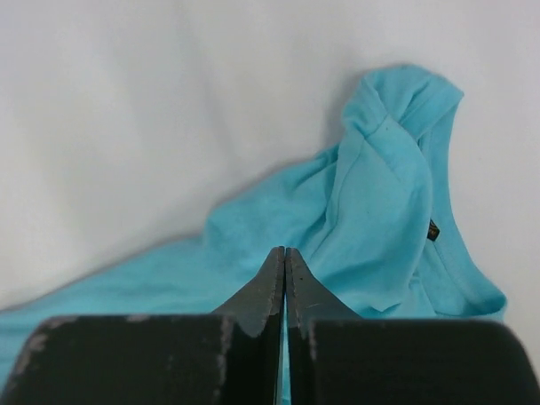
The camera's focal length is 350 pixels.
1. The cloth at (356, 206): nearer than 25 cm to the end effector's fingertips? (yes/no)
yes
